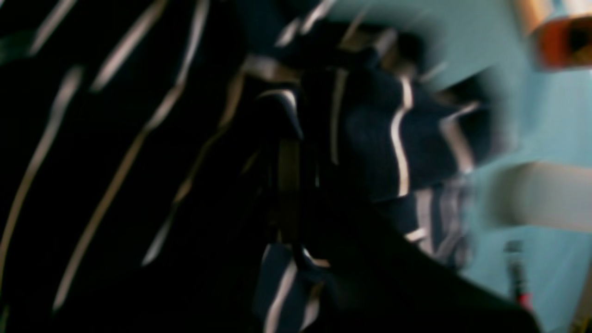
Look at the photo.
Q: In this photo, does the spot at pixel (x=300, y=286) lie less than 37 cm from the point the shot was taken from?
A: Yes.
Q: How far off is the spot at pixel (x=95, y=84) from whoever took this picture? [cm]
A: 9.6 cm.
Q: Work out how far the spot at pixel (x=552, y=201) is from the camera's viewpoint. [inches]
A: That's 11.0 in.
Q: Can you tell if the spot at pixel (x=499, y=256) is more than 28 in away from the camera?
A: No.
